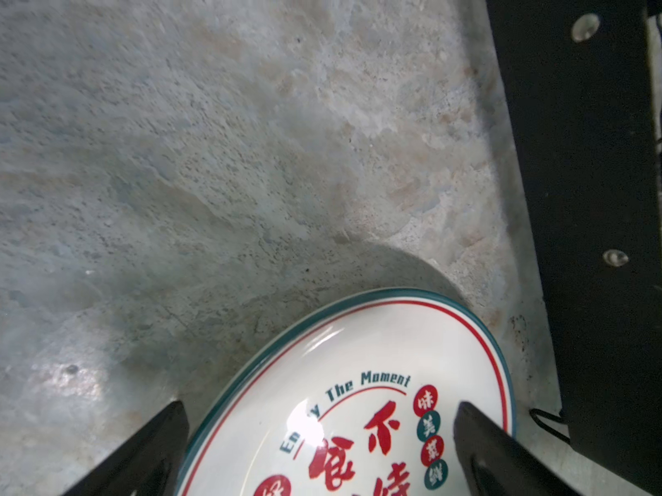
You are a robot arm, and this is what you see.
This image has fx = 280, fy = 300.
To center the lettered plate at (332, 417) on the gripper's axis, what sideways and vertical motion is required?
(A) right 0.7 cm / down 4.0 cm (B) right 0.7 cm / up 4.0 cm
A
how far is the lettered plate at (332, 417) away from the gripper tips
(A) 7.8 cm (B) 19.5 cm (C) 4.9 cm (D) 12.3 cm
C
